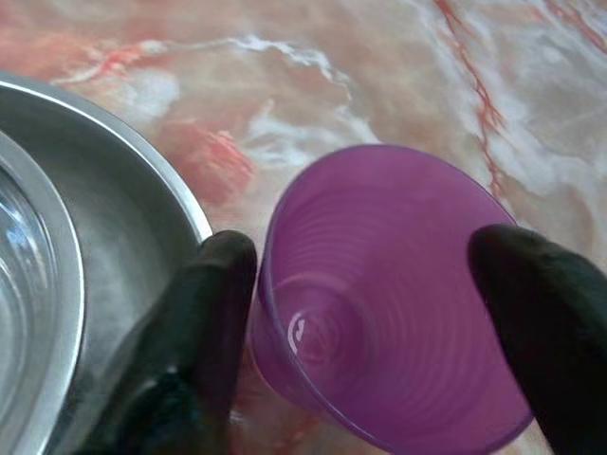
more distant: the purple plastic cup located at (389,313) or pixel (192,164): pixel (192,164)
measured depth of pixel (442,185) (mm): 117
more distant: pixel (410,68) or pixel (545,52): pixel (545,52)
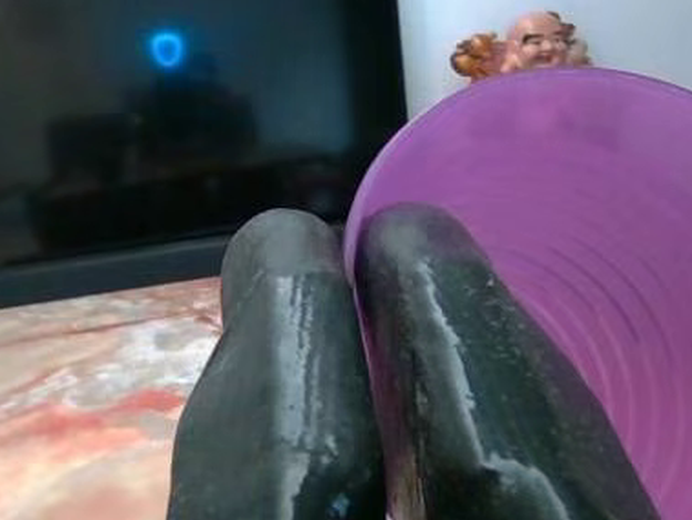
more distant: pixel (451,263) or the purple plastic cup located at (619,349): purple plastic cup located at (619,349)
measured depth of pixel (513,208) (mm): 125
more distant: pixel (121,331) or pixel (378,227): pixel (121,331)
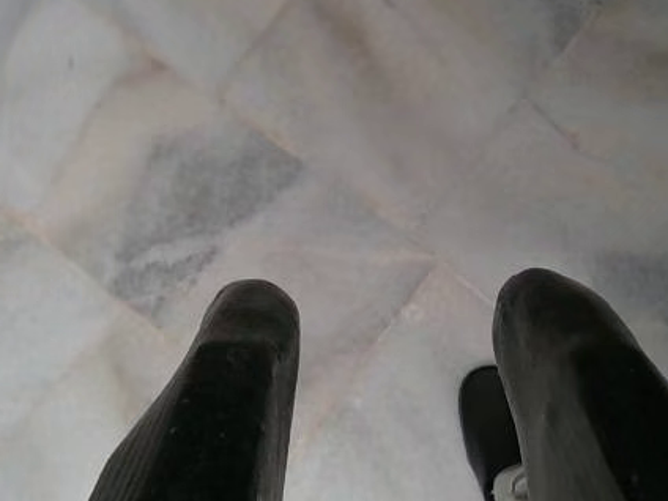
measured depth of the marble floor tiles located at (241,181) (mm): 709
